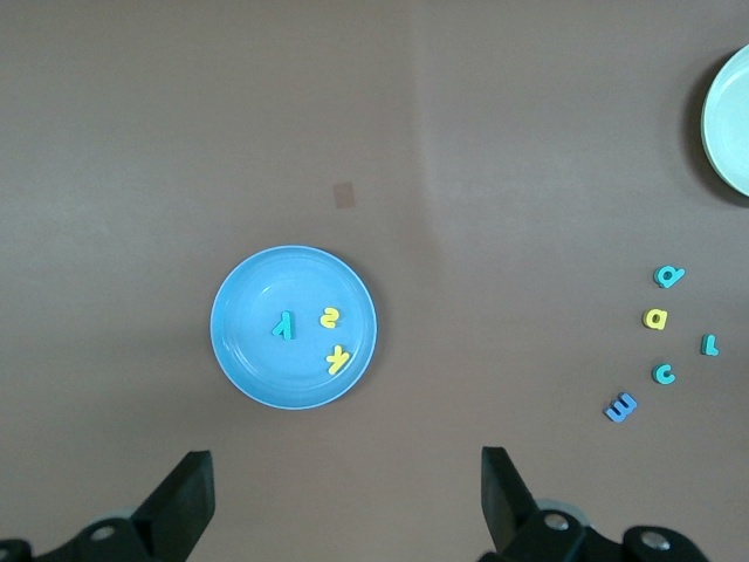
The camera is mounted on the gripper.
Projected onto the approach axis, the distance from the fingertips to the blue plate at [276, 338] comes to 39 cm.
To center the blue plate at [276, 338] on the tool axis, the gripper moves 12 cm to the left and 4 cm down.
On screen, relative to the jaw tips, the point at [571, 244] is higher.
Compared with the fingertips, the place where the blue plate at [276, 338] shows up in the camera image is higher.
